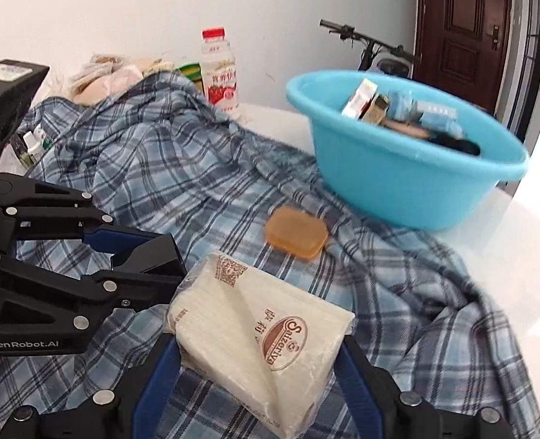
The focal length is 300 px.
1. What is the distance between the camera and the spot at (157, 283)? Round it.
Depth: 6 in.
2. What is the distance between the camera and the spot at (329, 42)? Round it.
Depth: 62 in.
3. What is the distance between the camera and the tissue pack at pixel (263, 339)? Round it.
Depth: 4 in.
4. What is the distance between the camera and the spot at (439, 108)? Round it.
Depth: 14 in.
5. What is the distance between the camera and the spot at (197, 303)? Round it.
Depth: 5 in.
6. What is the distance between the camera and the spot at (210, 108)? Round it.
Depth: 18 in.
